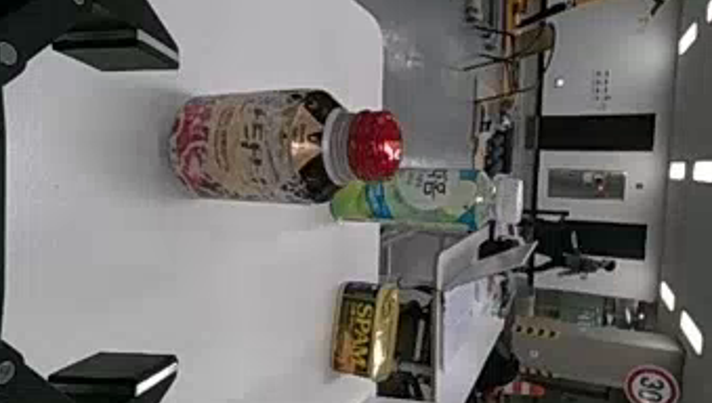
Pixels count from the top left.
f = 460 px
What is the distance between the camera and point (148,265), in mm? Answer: 270mm
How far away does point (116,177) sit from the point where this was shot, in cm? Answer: 24.8cm
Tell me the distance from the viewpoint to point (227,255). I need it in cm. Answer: 32.8cm
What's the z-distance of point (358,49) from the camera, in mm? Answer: 488mm
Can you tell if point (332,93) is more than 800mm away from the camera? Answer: no
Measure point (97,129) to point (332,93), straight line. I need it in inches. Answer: 9.7in
